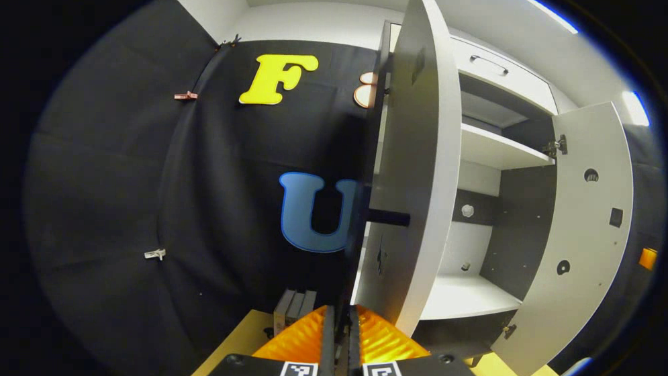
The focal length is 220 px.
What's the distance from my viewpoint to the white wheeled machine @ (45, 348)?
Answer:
no white wheeled machine in this image
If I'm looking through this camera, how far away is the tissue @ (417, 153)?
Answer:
no tissue in view
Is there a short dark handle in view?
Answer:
yes
